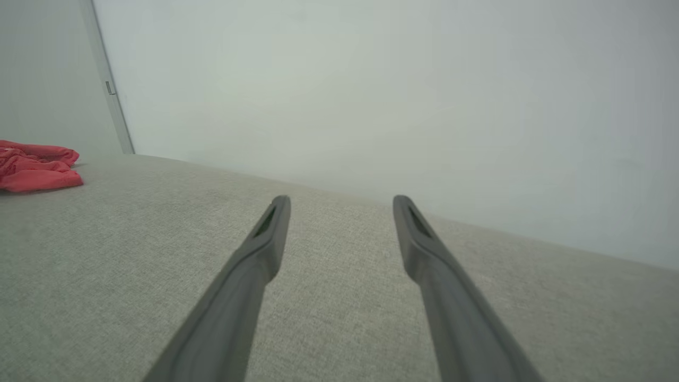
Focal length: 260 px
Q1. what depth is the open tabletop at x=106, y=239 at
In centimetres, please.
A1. 23.6 cm

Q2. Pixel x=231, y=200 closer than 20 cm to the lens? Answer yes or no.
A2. No

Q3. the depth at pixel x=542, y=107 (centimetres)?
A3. 37.9 cm

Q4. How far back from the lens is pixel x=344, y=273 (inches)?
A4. 8.3 in

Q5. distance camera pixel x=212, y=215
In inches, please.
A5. 11.3 in

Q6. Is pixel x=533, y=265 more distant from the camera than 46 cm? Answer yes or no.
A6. No

